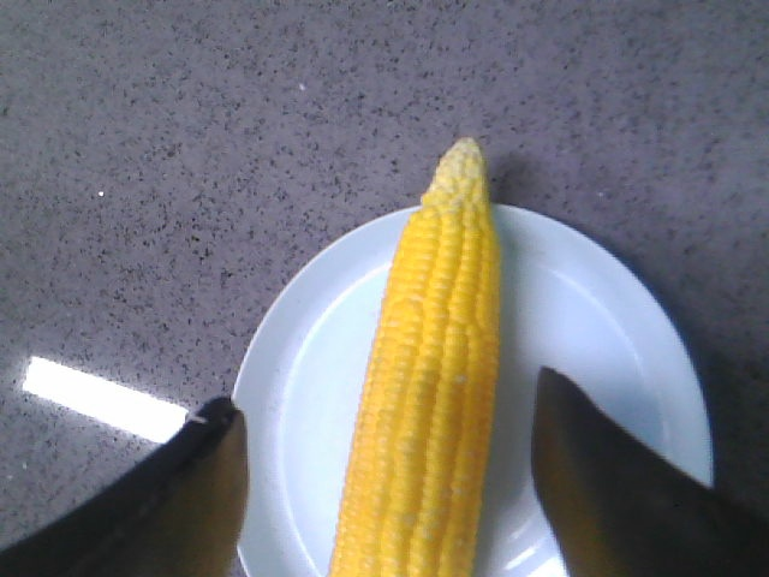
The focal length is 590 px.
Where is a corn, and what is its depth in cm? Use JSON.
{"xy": [410, 510], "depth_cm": 18.0}
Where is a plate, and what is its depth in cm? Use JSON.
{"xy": [580, 317], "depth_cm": 21.5}
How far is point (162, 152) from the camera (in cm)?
34.7
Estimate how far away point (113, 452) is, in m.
0.303
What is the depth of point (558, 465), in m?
0.103
